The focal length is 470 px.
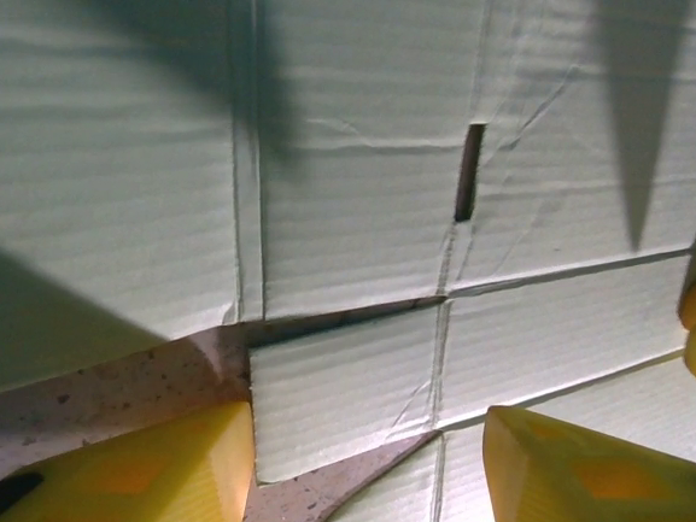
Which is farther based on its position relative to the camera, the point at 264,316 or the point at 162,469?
the point at 264,316

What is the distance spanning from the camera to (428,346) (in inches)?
4.36

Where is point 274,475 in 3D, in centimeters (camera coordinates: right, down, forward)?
(-1.6, 4.8, 10.6)

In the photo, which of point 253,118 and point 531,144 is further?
point 531,144

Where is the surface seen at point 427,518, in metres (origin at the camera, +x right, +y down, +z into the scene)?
(0.023, 0.074, 0.134)

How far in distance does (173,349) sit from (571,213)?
0.10m

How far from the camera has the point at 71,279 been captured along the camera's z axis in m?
0.07

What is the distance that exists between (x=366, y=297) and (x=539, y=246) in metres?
0.05

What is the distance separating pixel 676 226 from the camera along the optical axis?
0.440 feet

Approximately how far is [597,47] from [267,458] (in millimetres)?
116

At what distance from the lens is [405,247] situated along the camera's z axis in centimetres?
9.8

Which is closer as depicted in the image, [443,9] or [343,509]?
[443,9]

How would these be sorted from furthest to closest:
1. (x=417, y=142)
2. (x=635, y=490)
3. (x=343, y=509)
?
(x=343, y=509), (x=417, y=142), (x=635, y=490)

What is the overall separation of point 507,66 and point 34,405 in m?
0.11

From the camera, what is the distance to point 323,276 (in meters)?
0.09

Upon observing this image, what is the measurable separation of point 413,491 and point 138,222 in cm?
10.0

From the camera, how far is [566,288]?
124mm

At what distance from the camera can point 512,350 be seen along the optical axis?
123 mm

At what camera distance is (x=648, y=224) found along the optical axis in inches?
5.06

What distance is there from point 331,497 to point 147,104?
0.10 meters

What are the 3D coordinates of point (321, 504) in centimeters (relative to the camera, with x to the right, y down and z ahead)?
(-0.6, 6.0, 11.6)

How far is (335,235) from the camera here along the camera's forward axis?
0.09m

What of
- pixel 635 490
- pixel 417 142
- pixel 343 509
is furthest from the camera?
pixel 343 509
